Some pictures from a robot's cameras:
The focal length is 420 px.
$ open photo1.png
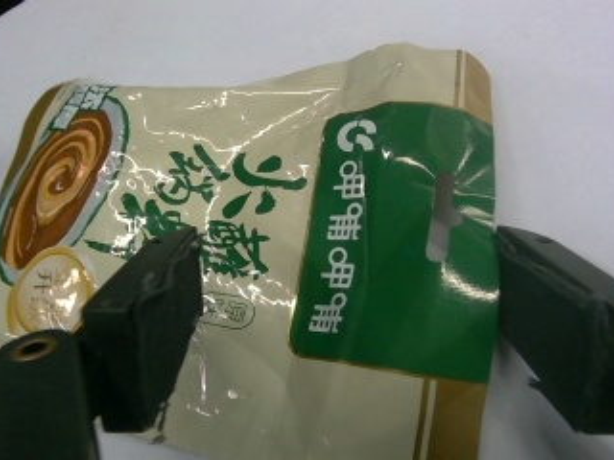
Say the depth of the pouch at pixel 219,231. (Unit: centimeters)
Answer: 12.2 centimeters.
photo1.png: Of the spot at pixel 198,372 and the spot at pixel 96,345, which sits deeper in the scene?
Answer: The spot at pixel 198,372.
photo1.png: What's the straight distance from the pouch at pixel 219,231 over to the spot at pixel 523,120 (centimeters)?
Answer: 9.8 centimeters.
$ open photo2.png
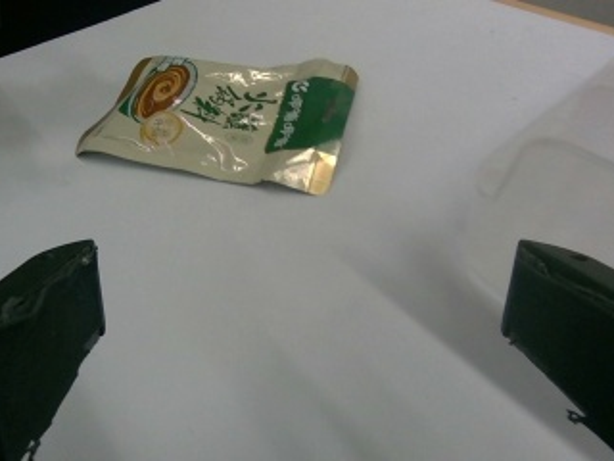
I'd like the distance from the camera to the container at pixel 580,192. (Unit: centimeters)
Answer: 13.6 centimeters.
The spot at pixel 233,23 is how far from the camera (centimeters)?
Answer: 39.1 centimeters.
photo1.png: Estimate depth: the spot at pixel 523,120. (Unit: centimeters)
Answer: 12.7 centimeters.
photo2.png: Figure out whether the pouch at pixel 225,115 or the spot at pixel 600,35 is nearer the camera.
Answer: The pouch at pixel 225,115.
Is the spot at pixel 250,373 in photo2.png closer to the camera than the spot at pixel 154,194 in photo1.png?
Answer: No.
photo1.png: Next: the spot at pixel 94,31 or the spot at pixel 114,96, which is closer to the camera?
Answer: The spot at pixel 114,96.
